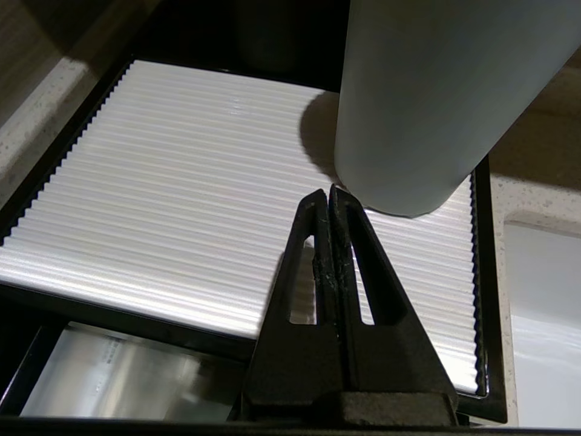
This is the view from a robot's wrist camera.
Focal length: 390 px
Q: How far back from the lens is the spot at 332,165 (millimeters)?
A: 195 mm.
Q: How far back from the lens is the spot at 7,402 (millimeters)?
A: 169 mm.
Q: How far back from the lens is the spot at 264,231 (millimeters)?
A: 172 mm.
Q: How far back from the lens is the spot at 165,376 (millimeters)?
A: 176 mm.
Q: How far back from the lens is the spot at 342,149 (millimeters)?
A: 166 mm.
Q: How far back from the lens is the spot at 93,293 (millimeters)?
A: 152 mm.
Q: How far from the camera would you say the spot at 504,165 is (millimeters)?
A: 288 mm.
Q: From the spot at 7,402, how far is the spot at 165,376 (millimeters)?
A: 67 mm.
